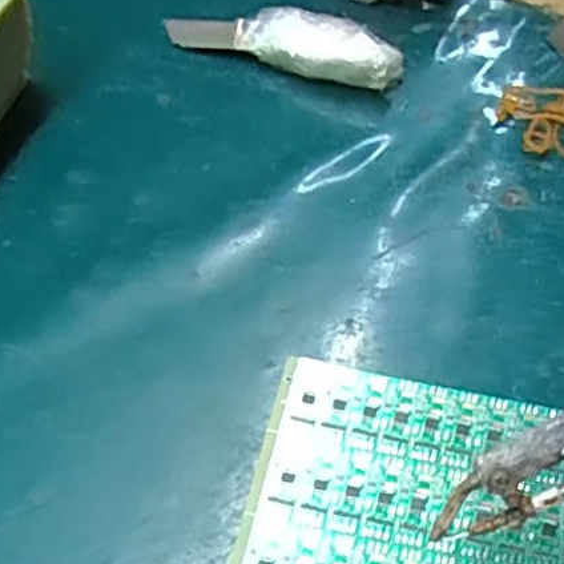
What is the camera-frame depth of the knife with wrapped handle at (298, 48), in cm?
37.3
